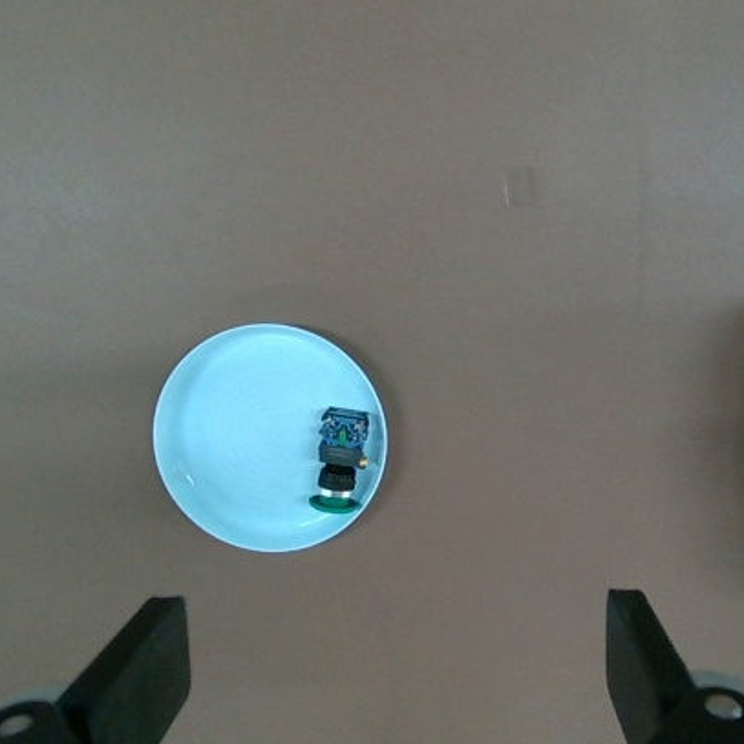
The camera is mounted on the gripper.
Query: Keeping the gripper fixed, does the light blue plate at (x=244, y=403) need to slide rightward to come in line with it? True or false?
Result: true
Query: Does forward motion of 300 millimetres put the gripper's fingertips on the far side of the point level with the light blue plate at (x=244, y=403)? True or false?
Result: false
